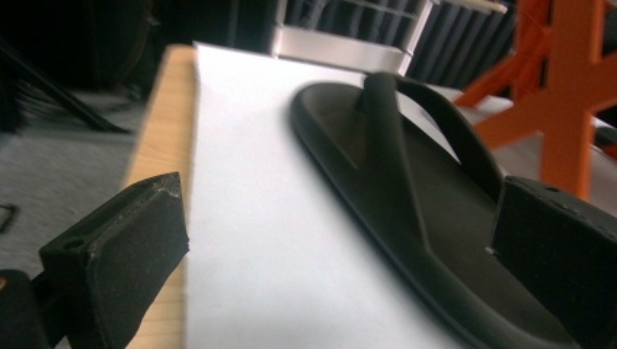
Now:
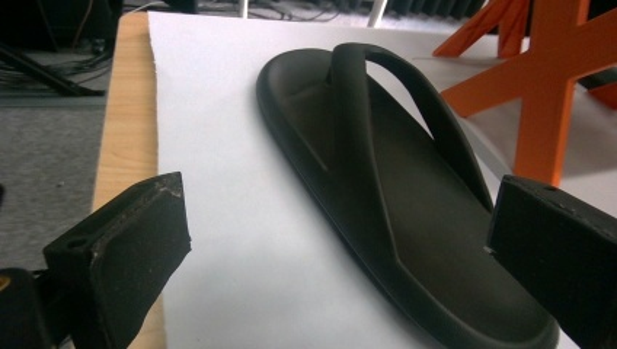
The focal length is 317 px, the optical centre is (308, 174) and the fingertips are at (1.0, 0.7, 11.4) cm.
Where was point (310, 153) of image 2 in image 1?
[341, 154]
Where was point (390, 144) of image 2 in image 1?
[421, 164]
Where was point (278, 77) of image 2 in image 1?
[312, 100]
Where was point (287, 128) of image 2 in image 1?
[319, 136]
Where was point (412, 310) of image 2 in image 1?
[443, 301]
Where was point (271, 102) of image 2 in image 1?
[305, 116]
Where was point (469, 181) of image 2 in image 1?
[493, 194]
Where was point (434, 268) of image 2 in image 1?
[465, 265]
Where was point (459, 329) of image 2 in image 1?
[494, 320]
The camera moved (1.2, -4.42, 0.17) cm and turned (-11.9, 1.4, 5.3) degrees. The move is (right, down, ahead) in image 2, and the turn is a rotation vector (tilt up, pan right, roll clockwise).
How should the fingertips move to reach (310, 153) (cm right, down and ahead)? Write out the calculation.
Match in image 1: (341, 154)
Lens distortion: small
With the camera's turn undone = (341, 154) rotated by (11.9, -1.4, -5.3) degrees = (329, 83)
Disparity in y = 83 − 153 = -70 px
Pixels from centre = 83 − 174 = -91 px
Depth = (focal length × move down − pixels from centre × move ahead) / disparity = (317 × (-4.42) − (-91) × 0.17) / (-70) = (-1401.14 − (-15.47)) / (-70) = -1385.67 / (-70) = 19.8 cm
Right of the camera = (x − centre x) × depth / focal length = (310 − 308) × 19.8 / 317 = 0.1 cm
Down from the camera = (y − centre y) × depth / focal length = (153 − 174) × 19.8 / 317 = -1.3 cm
Offset = (right, down, depth) − fingertips = (0.1, -1.3, 19.8) − (1.0, 0.7, 11.4) = (-0.9, -2.0, 8.4) cm
Is that point where the fingertips would close? no
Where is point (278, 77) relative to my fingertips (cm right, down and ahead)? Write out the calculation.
Match in image 1: (312, 100)
Lens distortion: small
With the camera's turn undone = (312, 100) rotated by (11.9, -1.4, -5.3) degrees = (294, 26)
Disparity in y = 26 − 77 = -51 px
Pixels from centre = 26 − 174 = -148 px
Depth = (focal length × move down − pixels from centre × move ahead) / disparity = (317 × (-4.42) − (-148) × 0.17) / (-51) = (-1401.14 − (-25.16)) / (-51) = -1375.98 / (-51) = 27.0 cm
Right of the camera = (x − centre x) × depth / focal length = (278 − 308) × 27.0 / 317 = -2.6 cm
Down from the camera = (y − centre y) × depth / focal length = (77 − 174) × 27.0 / 317 = -8.3 cm
Offset = (right, down, depth) − fingertips = (-2.6, -8.3, 27.0) − (1.0, 0.7, 11.4) = (-3.6, -9.0, 15.6) cm
Is that point where the fingertips would close? no
